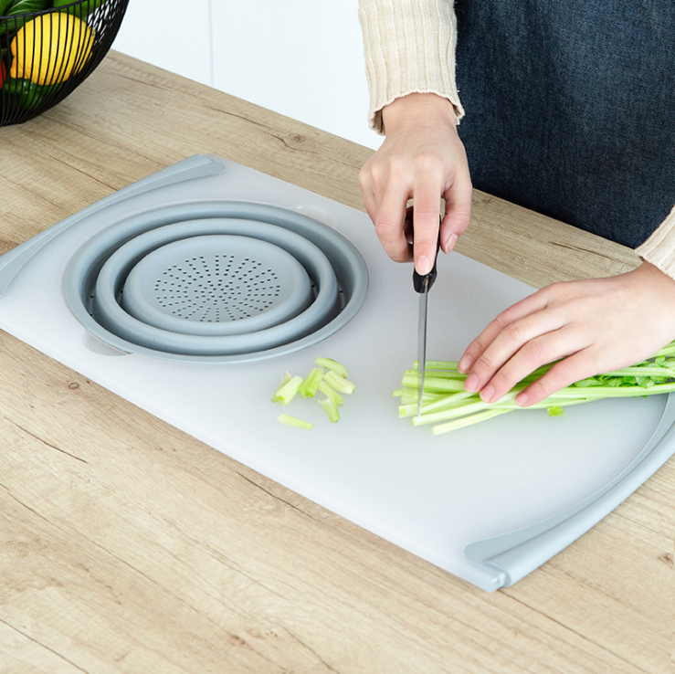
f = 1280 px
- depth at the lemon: 102.7 cm
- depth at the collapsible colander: 93.0 cm
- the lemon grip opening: 7.2 cm
